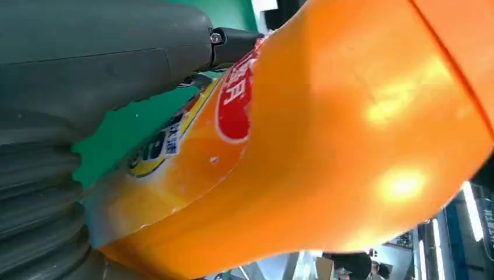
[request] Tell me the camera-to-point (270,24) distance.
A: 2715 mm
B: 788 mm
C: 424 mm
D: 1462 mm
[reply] B
